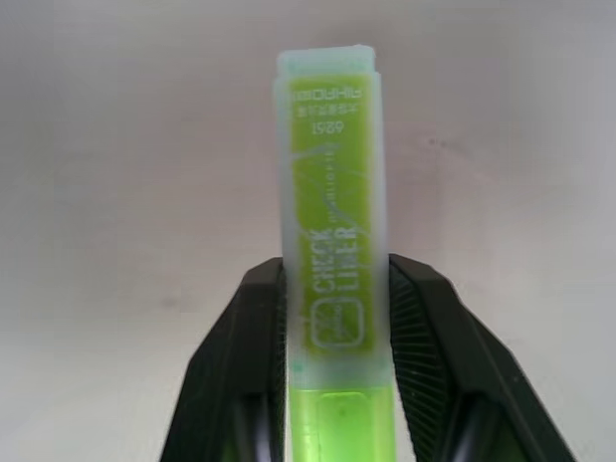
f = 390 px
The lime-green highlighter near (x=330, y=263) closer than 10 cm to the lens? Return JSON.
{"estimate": true}

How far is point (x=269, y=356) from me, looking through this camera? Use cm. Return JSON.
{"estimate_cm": 6.1}

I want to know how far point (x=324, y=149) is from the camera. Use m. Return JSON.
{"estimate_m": 0.085}

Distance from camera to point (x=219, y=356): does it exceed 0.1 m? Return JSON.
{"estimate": false}

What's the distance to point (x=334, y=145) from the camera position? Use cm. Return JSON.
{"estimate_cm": 8.6}

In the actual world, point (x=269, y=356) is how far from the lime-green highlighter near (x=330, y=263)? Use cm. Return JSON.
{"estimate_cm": 2.9}

